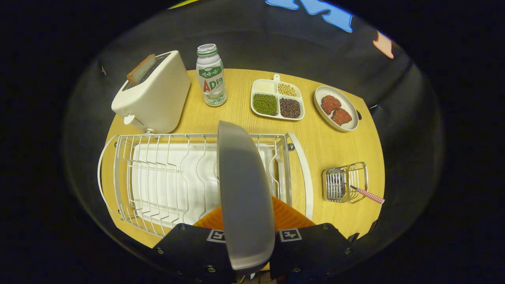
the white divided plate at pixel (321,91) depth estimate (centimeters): 39
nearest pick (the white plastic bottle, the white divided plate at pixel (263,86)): white plastic bottle
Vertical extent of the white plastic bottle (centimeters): 18
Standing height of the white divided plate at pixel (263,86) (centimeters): 2
